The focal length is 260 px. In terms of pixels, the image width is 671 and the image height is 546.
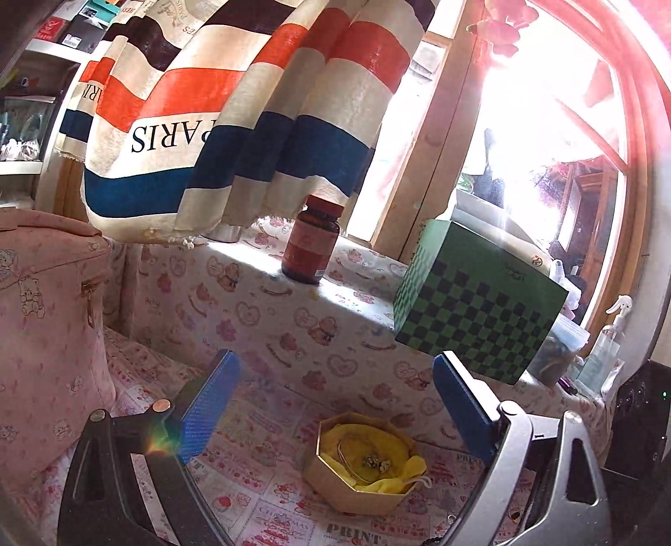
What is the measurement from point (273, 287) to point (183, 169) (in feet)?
0.698

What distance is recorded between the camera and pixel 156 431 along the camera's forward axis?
5.3cm

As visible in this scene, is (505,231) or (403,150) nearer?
(505,231)

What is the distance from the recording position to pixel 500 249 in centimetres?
21.2

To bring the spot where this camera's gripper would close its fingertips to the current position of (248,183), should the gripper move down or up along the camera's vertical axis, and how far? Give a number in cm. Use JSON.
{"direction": "up", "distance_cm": 12.4}

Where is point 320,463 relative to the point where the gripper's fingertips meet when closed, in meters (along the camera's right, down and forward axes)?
(-0.012, 0.127, 0.057)

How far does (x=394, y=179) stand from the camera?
0.427 meters

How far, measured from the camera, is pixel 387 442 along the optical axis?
25.5cm

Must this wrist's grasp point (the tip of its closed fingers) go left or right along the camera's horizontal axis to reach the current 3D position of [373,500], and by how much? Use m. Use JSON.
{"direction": "right", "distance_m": 0.034}

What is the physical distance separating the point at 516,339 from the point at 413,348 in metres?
0.123

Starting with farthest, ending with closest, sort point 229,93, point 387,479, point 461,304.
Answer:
1. point 229,93
2. point 461,304
3. point 387,479

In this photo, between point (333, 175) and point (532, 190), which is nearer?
point (333, 175)

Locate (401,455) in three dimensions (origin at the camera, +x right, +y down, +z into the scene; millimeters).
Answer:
(76, 198, 238)

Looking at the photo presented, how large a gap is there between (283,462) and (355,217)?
0.393m

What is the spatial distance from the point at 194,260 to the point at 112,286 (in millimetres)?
196

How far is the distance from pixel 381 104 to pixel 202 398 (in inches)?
12.02

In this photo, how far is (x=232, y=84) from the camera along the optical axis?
9.98 inches

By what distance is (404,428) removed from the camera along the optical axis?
306 mm

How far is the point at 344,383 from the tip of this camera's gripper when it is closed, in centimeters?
19.8

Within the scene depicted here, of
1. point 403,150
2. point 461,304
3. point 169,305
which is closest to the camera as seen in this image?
point 461,304

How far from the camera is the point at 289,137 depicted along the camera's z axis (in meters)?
0.223

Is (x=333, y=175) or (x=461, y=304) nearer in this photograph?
(x=461, y=304)

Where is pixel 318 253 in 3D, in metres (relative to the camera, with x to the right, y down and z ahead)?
(-0.018, -0.032, 0.303)

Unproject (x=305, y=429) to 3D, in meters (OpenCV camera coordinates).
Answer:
(-0.034, 0.178, 0.271)

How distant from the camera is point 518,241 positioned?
0.236 meters

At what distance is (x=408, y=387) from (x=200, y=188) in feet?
1.050

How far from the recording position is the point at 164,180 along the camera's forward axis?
279 millimetres
